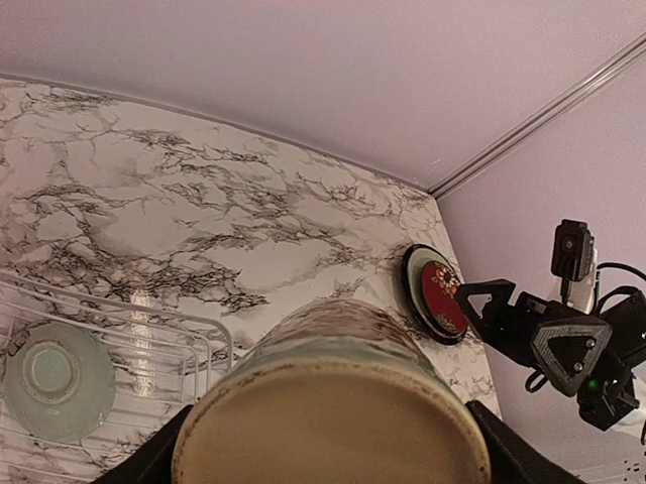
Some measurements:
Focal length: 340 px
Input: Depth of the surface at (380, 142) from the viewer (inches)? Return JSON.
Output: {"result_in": 28.5}
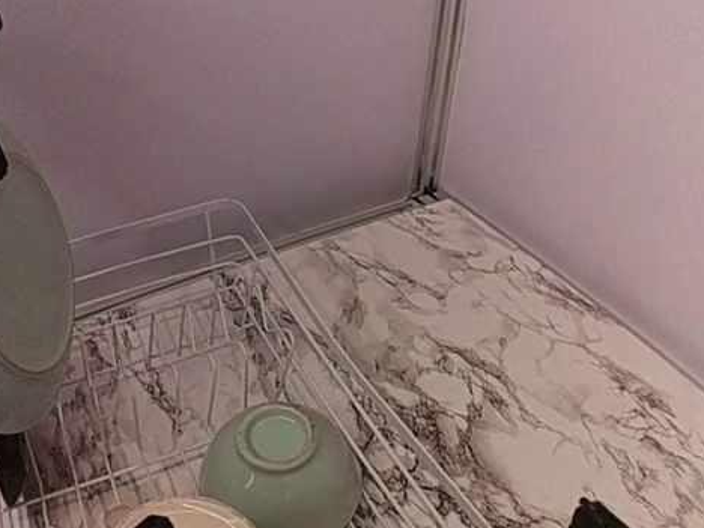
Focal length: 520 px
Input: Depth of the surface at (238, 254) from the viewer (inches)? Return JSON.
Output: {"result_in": 26.2}
